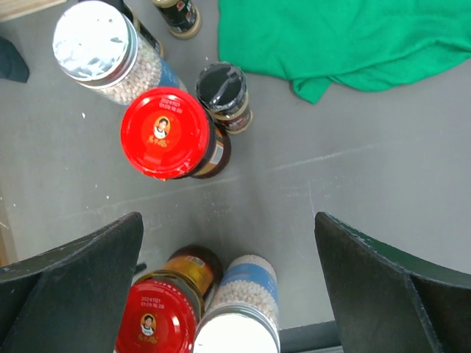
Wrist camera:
Between the silver-lidded canister at [98, 47] and the red-lidded jar at [172, 140], the end effector is closest to the red-lidded jar.
The side-to-side move that centers the gripper on the green cloth at [362, 44] is 138 millimeters to the right.
In the gripper's forward direction, the gap from the tips to the green cloth at [362, 44] measures 221 millimeters.
